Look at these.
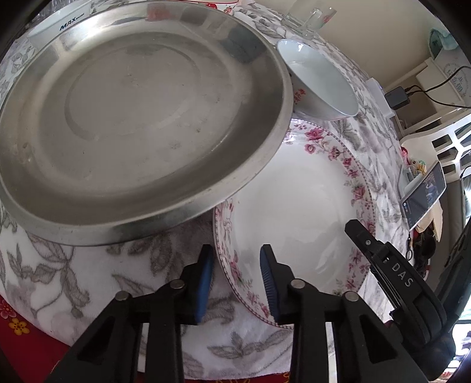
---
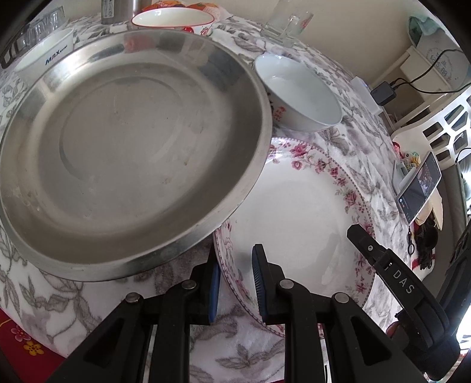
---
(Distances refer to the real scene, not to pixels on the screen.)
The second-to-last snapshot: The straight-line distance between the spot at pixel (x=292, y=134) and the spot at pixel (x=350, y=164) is 0.078 m.
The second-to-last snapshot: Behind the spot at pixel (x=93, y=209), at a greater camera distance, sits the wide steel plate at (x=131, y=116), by 0.031 m.
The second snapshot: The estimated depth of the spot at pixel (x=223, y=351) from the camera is 0.109 m.
